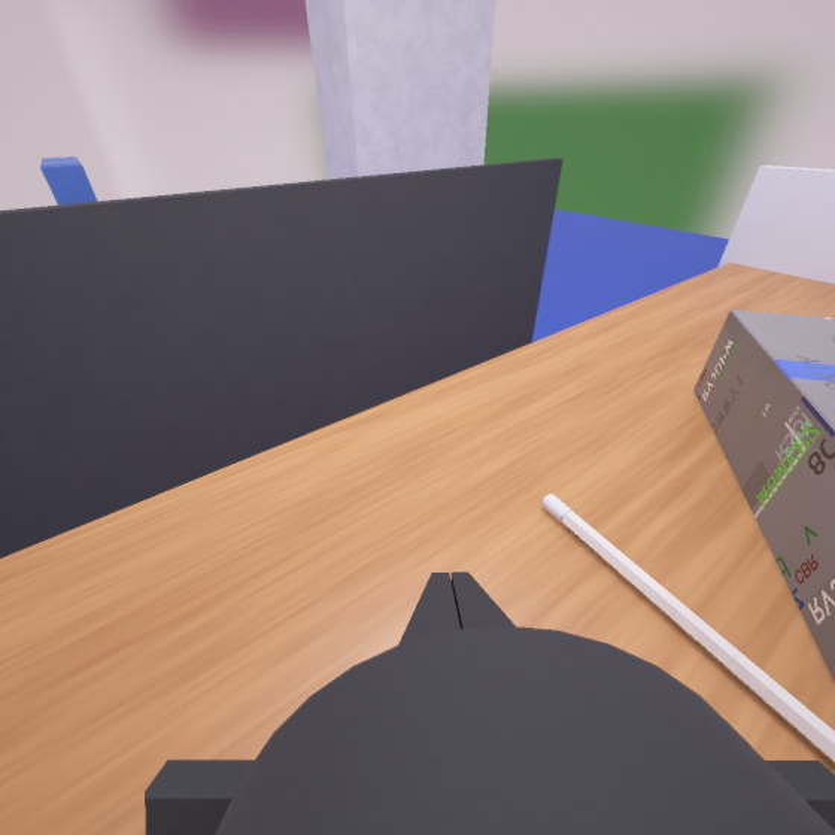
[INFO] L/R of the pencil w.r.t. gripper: Right
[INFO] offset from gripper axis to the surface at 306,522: 0.068 m to the left; 0.007 m up
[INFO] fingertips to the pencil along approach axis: 0.007 m
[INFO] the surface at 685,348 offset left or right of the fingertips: 0.216 m to the right
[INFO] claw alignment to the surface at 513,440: 0.047 m to the right; 0.045 m up
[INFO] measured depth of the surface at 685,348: 0.349 m
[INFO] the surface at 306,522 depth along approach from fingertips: 0.059 m
